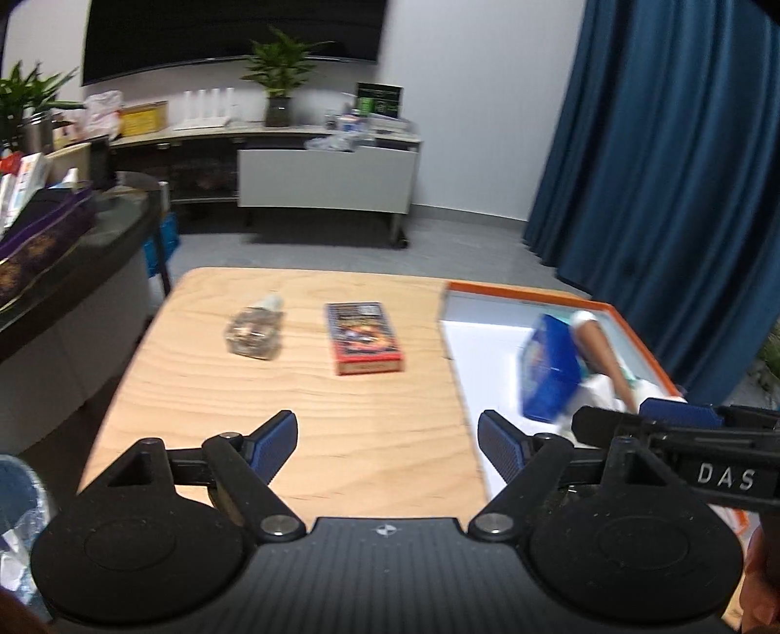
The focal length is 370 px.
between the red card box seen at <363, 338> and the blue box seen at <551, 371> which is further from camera the red card box
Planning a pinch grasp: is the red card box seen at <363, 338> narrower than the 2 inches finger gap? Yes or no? no
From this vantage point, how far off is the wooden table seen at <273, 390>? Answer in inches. 11.8 inches
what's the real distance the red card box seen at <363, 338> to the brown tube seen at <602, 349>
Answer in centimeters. 23.3 centimeters
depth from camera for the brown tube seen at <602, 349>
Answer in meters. 0.311 meters
